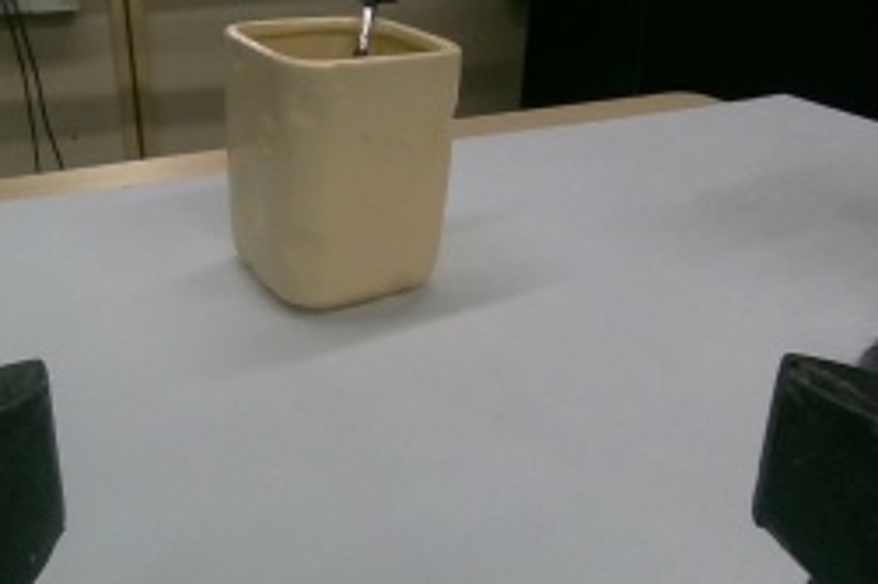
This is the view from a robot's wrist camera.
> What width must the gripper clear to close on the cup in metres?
about 0.097 m
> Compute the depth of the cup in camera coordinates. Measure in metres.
about 0.297 m
